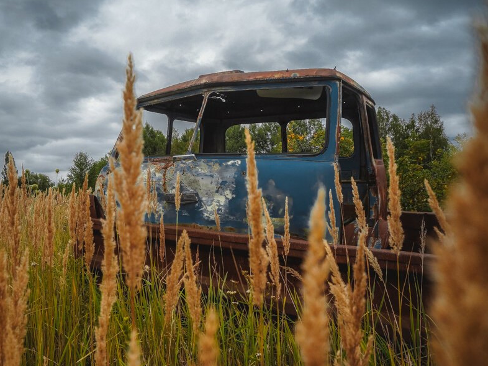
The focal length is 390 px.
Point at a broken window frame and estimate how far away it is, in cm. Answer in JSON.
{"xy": [329, 113], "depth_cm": 288.8}
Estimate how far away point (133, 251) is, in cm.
110.6
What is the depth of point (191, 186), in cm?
310.2
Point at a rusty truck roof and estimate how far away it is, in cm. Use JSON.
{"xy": [250, 79], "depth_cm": 302.4}
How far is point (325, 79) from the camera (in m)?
2.914
